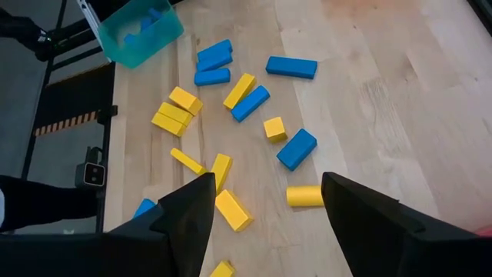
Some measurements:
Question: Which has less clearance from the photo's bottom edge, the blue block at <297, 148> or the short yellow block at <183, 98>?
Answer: The blue block.

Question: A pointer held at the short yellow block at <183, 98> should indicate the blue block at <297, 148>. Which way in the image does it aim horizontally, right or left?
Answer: Right.

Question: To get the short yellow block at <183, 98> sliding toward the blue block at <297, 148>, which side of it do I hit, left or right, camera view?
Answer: Left.

